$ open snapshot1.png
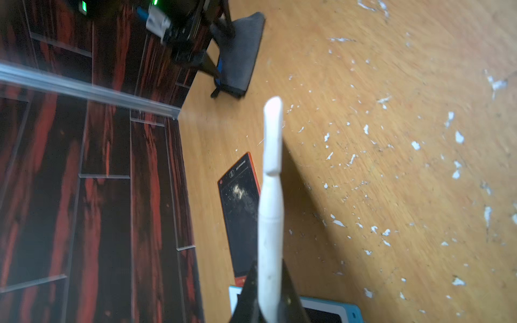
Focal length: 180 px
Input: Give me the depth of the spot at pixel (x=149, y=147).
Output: The spot at pixel (x=149, y=147) lies at roughly 65.2 cm from the camera.
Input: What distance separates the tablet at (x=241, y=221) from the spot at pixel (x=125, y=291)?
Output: The segment joining the tablet at (x=241, y=221) and the spot at pixel (x=125, y=291) has a length of 35.3 cm.
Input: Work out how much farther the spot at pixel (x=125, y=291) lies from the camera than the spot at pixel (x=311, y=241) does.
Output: Relative to the spot at pixel (x=311, y=241), the spot at pixel (x=125, y=291) is further back by 19.1 cm.
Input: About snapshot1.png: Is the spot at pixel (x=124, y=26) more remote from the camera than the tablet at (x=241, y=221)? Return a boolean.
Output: true
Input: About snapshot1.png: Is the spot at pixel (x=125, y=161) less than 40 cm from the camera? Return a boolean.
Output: false
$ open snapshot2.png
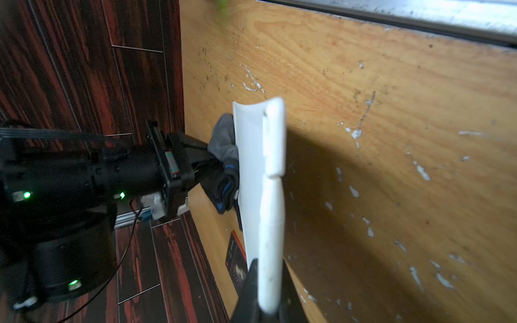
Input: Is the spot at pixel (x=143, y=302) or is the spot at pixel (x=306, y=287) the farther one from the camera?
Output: Given the spot at pixel (x=143, y=302) and the spot at pixel (x=306, y=287), the farther one from the lens is the spot at pixel (x=143, y=302).
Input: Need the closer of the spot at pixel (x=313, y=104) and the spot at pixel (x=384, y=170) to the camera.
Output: Between the spot at pixel (x=313, y=104) and the spot at pixel (x=384, y=170), the one closer to the camera is the spot at pixel (x=384, y=170).
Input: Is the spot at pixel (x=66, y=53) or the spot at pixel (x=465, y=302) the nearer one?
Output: Of the spot at pixel (x=66, y=53) and the spot at pixel (x=465, y=302), the camera is closer to the spot at pixel (x=465, y=302).
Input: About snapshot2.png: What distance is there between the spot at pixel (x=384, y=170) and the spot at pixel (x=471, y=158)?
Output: As the crow flies, the spot at pixel (x=384, y=170) to the spot at pixel (x=471, y=158) is 3.9 cm.
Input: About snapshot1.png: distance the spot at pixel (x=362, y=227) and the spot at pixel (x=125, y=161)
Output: Between the spot at pixel (x=362, y=227) and the spot at pixel (x=125, y=161), the distance is 67.3 cm.
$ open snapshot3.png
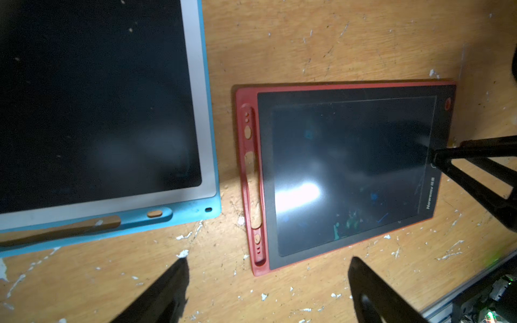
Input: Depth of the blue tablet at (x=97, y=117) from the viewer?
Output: Along the camera's viewing axis, the blue tablet at (x=97, y=117) is 10.1 cm out.
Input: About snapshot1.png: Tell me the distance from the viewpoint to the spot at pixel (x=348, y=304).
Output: The spot at pixel (x=348, y=304) is at a depth of 20.6 cm.
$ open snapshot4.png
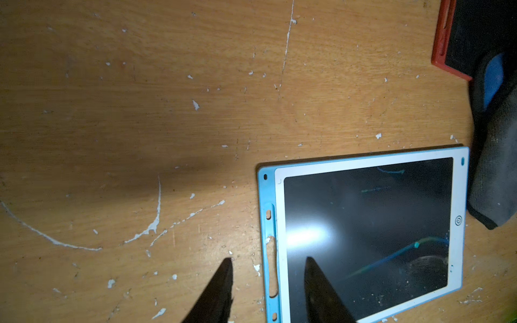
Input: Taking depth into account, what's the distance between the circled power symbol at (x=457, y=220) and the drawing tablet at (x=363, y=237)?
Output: distance from the circled power symbol at (x=457, y=220) to the drawing tablet at (x=363, y=237) is roughly 16.0 cm
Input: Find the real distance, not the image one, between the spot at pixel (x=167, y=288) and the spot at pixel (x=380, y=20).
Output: As the crow flies, the spot at pixel (x=167, y=288) to the spot at pixel (x=380, y=20) is 31.8 cm.
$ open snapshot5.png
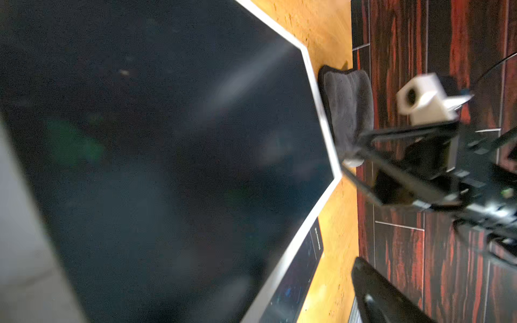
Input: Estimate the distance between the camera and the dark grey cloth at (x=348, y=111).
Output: Along the camera's viewing axis, the dark grey cloth at (x=348, y=111) is 31.2 cm out.
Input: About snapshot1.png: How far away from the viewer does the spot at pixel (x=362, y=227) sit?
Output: The spot at pixel (x=362, y=227) lies at roughly 20.2 cm from the camera.
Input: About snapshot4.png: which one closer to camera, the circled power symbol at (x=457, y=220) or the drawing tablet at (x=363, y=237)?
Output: Looking at the circled power symbol at (x=457, y=220) and the drawing tablet at (x=363, y=237), the camera sits closer to the drawing tablet.
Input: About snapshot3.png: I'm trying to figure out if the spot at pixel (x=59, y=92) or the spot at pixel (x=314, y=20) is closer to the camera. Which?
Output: Depth-wise, of the spot at pixel (x=59, y=92) and the spot at pixel (x=314, y=20), the nearer is the spot at pixel (x=59, y=92).
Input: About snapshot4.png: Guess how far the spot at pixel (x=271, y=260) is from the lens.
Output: The depth of the spot at pixel (x=271, y=260) is 17.8 cm.
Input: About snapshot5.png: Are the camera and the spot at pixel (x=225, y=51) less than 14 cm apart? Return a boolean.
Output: true
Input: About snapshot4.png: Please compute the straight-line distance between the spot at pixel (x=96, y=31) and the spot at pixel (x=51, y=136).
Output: In the real scene, the spot at pixel (x=96, y=31) and the spot at pixel (x=51, y=136) are separated by 7.6 cm, point to point.
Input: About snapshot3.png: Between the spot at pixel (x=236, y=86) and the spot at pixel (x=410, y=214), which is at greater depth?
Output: When the spot at pixel (x=236, y=86) and the spot at pixel (x=410, y=214) are compared by camera distance, the farther is the spot at pixel (x=410, y=214).
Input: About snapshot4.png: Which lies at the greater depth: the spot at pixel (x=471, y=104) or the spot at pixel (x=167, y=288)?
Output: Comparing how far the spot at pixel (x=471, y=104) and the spot at pixel (x=167, y=288) are from the camera, the farther is the spot at pixel (x=471, y=104).
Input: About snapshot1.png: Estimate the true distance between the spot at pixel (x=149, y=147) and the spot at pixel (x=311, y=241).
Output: The spot at pixel (x=149, y=147) and the spot at pixel (x=311, y=241) are 64.6 cm apart.
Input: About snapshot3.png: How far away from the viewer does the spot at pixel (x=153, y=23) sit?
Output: The depth at the spot at pixel (x=153, y=23) is 10.0 cm.
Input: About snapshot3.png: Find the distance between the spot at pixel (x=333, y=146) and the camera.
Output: The range from the camera to the spot at pixel (x=333, y=146) is 15.3 cm.
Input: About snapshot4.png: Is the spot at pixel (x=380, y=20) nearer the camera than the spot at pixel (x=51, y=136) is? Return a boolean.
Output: false
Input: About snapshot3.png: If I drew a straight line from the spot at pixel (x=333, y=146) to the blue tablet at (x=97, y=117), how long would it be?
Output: From the spot at pixel (x=333, y=146) to the blue tablet at (x=97, y=117) it is 16.0 cm.
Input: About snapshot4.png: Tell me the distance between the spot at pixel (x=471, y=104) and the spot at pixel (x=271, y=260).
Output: As the crow flies, the spot at pixel (x=471, y=104) to the spot at pixel (x=271, y=260) is 31.6 cm.
